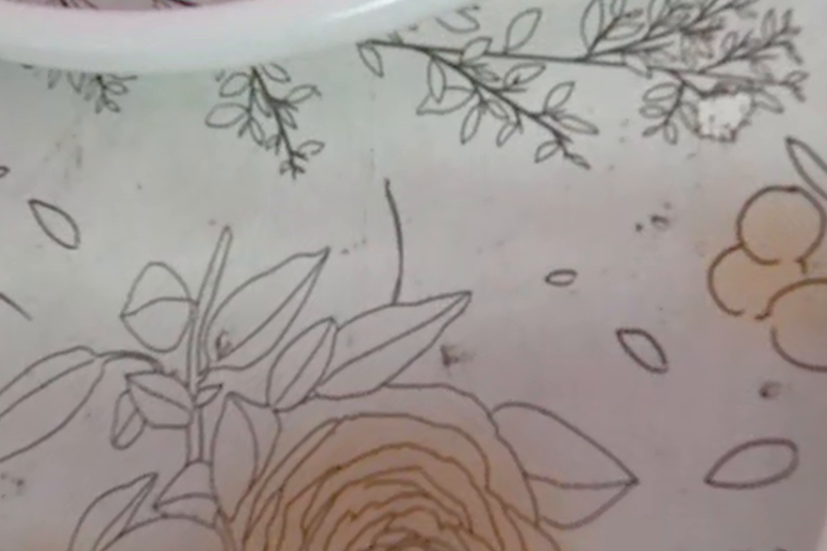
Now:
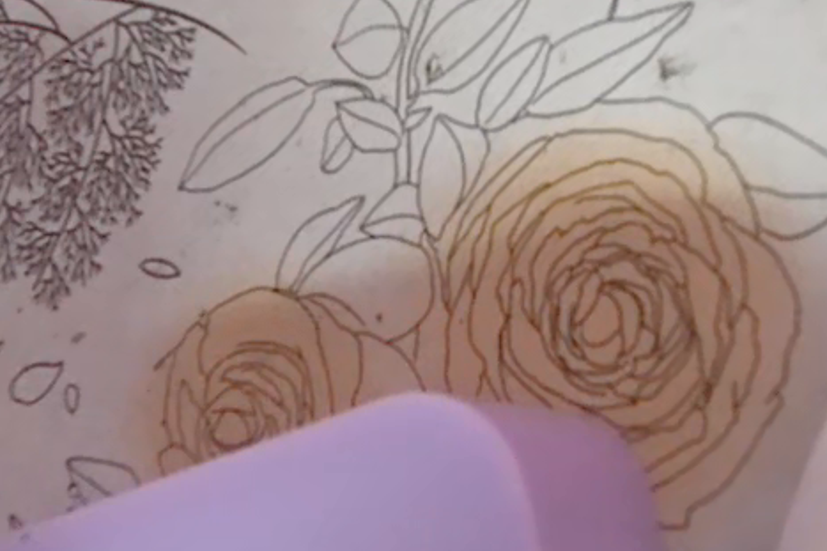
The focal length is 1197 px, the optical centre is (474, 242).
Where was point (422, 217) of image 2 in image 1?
[215, 496]
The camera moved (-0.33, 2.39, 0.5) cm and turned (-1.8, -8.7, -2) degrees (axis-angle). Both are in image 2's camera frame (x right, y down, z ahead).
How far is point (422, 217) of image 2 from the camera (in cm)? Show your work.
Match in image 1: (215, 496)
Lens distortion: small, but non-square pixels can throw off triangulation
Estimated depth: about 13.0 cm
